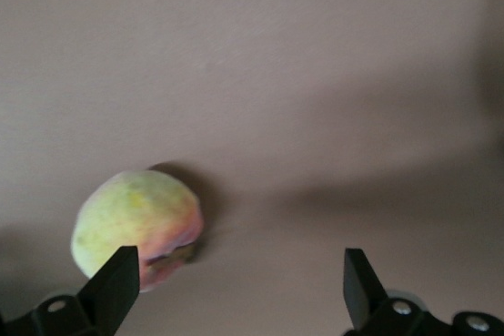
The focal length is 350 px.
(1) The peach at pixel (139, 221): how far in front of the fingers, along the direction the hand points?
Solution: 3.8 centimeters
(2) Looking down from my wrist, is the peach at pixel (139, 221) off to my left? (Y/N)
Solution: Y
